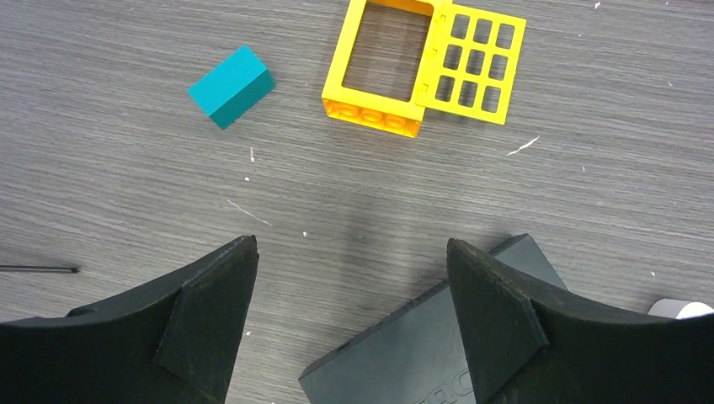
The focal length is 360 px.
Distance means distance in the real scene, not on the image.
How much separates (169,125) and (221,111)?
50 millimetres

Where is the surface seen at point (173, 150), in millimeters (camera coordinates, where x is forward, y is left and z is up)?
(255, 129, 38)

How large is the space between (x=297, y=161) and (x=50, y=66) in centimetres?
20.3

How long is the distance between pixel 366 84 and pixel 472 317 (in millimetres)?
188

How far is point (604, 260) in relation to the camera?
23.1 cm

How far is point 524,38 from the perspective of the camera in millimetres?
259

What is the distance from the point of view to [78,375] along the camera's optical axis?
2.20 inches

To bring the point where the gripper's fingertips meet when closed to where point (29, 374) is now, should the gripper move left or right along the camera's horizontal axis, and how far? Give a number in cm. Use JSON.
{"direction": "left", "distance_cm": 4.3}

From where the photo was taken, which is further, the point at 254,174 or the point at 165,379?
the point at 254,174

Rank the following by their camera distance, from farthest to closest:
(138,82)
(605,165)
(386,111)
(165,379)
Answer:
(138,82) > (605,165) > (386,111) > (165,379)

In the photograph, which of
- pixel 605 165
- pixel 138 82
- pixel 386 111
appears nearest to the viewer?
pixel 386 111

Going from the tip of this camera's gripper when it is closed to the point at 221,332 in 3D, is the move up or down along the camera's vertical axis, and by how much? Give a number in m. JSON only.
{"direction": "down", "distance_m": 0.022}

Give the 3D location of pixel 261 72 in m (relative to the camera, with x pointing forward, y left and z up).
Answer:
(0.236, 0.062, 0.086)

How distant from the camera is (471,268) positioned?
0.12 meters

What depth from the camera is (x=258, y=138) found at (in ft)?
0.83

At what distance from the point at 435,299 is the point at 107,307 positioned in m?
0.17

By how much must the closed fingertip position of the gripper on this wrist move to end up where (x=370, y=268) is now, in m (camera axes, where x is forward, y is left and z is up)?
(0.086, -0.011, -0.023)

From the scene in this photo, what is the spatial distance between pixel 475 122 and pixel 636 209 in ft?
0.39

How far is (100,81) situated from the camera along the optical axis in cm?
26.6

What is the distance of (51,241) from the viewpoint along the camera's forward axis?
0.25 meters

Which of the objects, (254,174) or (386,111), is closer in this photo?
(386,111)

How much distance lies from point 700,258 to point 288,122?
283mm

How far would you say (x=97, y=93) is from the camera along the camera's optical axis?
26.5cm

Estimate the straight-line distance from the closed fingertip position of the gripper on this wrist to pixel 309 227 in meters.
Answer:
0.10

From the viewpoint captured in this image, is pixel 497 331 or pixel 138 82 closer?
pixel 497 331

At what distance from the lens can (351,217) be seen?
0.24 metres

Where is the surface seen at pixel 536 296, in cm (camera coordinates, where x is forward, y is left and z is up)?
(8.5, -4.2, -2.2)
